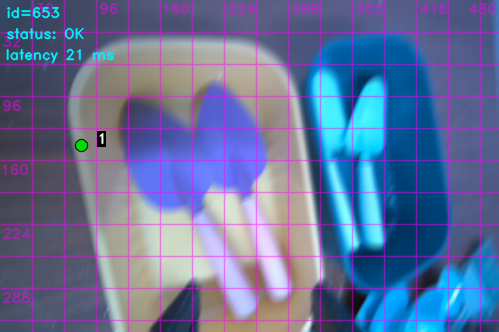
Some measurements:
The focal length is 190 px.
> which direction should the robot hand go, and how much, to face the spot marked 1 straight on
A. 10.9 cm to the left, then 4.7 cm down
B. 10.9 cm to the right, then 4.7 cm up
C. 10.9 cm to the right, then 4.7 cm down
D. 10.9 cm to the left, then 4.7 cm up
D
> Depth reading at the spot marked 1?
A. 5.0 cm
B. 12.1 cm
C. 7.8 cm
B
